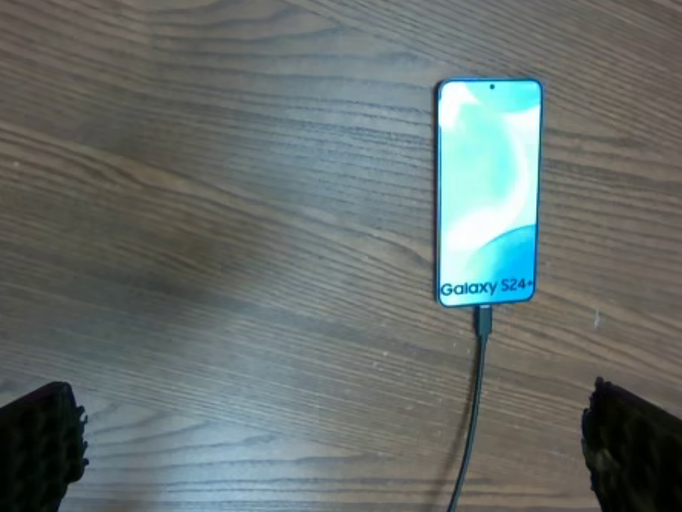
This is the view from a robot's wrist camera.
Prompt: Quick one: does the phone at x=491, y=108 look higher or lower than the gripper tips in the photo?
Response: higher

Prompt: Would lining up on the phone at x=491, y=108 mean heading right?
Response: yes

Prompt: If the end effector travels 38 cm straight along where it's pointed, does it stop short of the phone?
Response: no

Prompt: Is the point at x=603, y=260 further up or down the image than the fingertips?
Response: up

